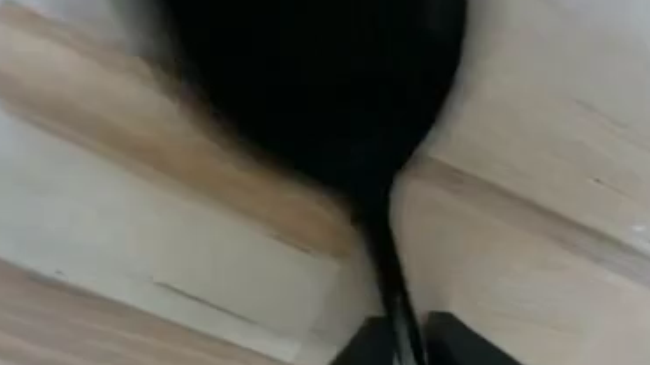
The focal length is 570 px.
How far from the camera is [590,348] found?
0.325 ft

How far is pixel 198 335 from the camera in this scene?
0.102 meters

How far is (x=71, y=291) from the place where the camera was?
10.0 centimetres

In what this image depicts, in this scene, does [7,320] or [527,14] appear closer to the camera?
[527,14]

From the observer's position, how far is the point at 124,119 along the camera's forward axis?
0.291 feet

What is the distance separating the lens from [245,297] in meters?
0.099

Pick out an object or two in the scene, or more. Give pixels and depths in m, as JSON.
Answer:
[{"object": "thin dark utensil handle", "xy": [386, 260], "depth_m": 0.094}]

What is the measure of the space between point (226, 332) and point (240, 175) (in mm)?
30

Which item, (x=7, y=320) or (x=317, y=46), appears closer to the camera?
(x=317, y=46)

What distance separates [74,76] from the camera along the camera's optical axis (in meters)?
0.087

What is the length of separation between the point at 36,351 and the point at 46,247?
0.023 meters

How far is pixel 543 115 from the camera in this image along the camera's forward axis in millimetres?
85

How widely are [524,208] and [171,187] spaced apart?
0.185ft

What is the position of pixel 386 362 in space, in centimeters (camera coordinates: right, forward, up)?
(0.9, 8.2, -2.7)

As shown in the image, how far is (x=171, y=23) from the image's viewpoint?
83mm

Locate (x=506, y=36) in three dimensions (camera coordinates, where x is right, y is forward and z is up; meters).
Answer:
(0.026, 0.082, 0.020)

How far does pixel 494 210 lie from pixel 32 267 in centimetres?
7.8
